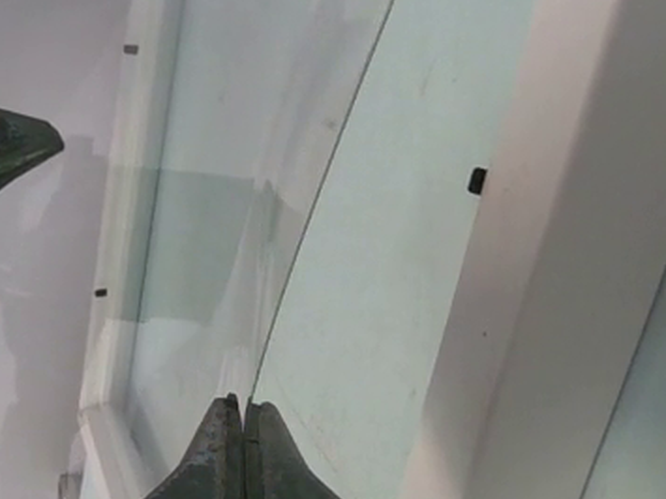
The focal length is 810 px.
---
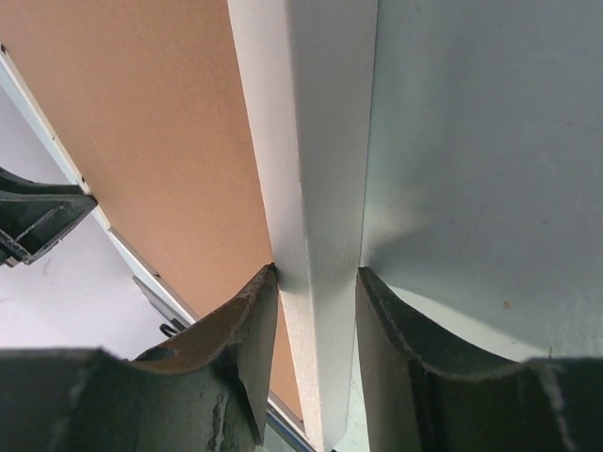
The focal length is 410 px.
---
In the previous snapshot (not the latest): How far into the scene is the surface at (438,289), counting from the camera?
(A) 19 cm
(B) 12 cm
A
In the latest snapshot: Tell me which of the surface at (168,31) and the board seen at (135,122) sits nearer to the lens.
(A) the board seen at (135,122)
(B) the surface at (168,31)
B
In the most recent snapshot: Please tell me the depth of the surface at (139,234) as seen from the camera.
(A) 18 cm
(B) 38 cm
B
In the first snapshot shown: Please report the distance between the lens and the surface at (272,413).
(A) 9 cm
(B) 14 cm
B
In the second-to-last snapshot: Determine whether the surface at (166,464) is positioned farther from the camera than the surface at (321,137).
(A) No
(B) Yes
B
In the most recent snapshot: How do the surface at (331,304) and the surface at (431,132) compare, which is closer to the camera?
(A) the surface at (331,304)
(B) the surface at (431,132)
B
